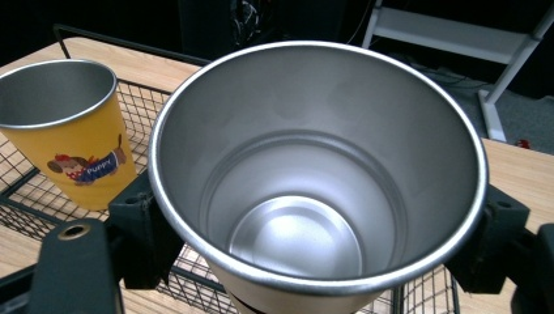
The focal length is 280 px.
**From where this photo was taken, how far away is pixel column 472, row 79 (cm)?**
172.1 cm

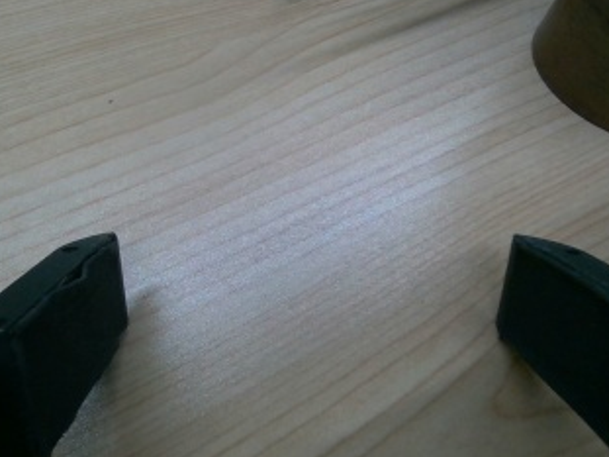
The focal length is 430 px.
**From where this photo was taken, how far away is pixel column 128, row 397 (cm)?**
8.8 cm

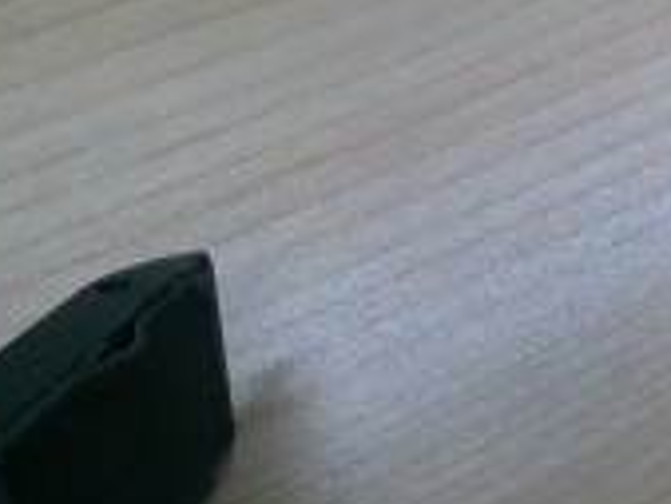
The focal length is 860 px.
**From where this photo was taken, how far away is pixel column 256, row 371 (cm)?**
10.6 cm

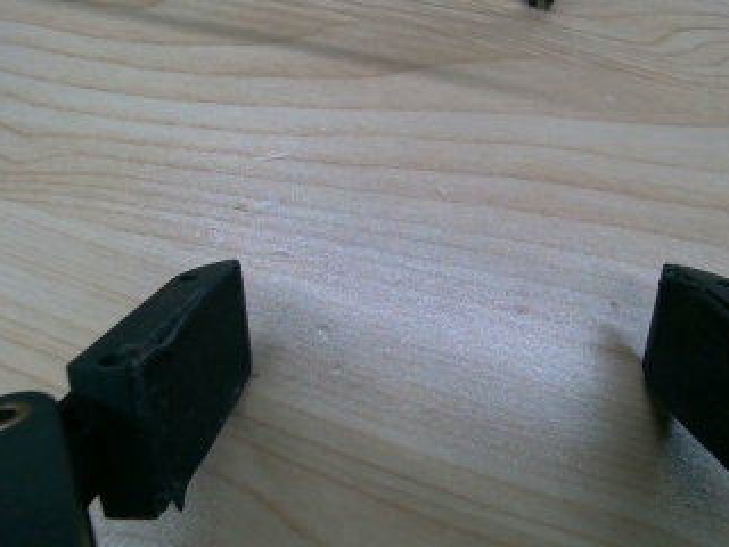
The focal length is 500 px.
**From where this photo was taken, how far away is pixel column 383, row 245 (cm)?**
11.4 cm

